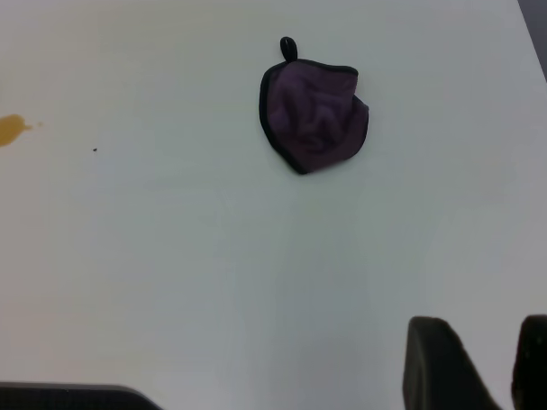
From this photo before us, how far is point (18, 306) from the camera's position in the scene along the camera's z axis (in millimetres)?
490

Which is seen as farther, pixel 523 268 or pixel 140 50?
pixel 140 50

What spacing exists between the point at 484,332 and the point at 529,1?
507mm

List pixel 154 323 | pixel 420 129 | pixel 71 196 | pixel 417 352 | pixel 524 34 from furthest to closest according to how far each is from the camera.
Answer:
pixel 524 34, pixel 420 129, pixel 71 196, pixel 154 323, pixel 417 352

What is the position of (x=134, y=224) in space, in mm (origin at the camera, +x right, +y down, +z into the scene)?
(-136, 20, 537)

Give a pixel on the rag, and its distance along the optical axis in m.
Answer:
(314, 115), 0.597 m

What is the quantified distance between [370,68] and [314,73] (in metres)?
0.078

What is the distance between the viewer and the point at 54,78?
0.631 metres

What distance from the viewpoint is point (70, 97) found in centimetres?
61.7

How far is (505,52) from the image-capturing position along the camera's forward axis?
688 mm

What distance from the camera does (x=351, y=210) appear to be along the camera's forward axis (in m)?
0.558

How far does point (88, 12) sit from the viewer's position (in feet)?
2.269

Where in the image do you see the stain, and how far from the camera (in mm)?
[4,130], 590 mm

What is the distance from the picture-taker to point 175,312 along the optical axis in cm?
49.3

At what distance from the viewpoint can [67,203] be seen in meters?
0.546

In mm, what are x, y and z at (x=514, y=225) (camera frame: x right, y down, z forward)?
(241, 21, 557)

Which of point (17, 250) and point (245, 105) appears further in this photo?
point (245, 105)

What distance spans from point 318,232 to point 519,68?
344mm

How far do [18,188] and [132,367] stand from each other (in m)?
0.223
